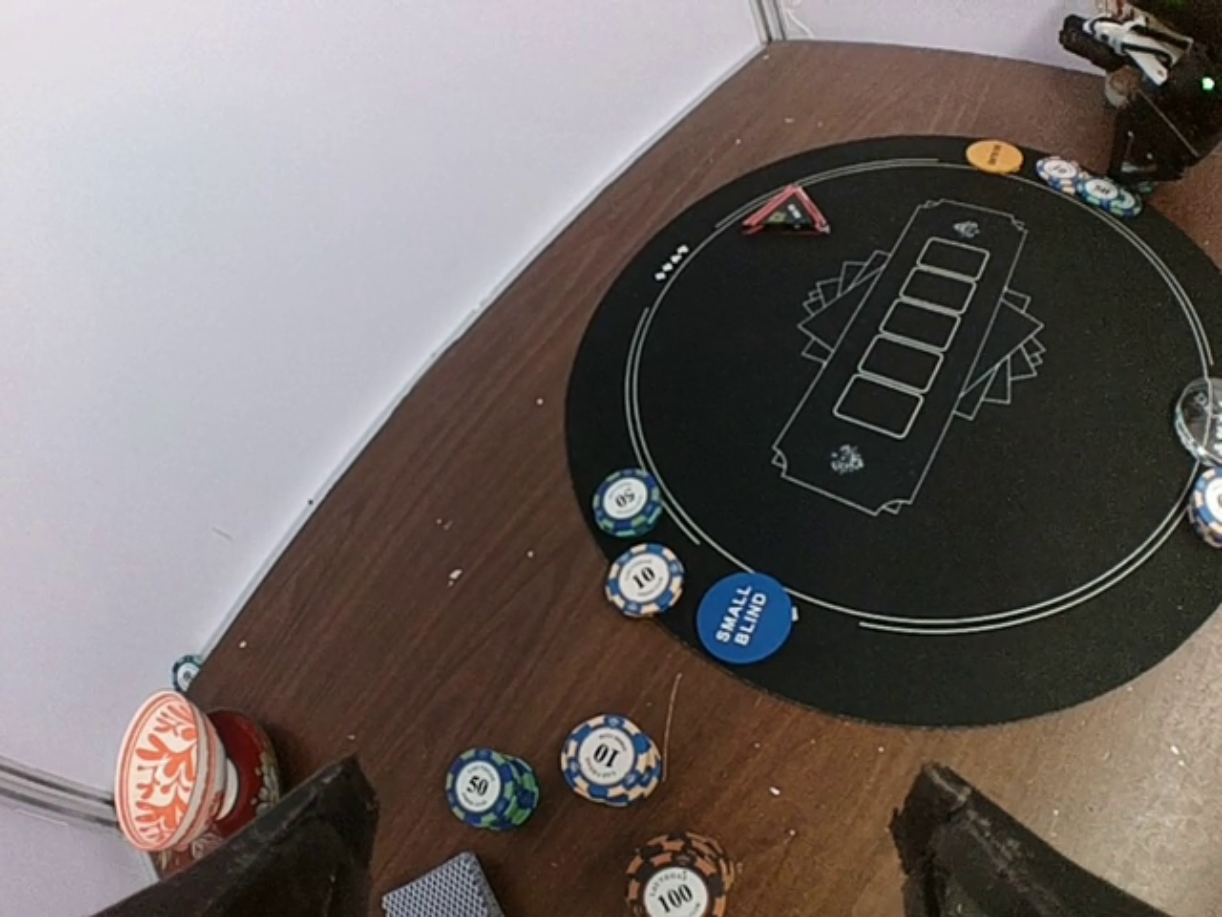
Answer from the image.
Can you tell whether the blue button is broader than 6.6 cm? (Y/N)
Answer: N
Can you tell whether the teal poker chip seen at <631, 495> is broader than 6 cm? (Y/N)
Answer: N
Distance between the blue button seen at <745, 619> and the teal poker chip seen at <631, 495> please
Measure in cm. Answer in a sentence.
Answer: As the crow flies, the blue button seen at <745, 619> to the teal poker chip seen at <631, 495> is 10.1 cm.
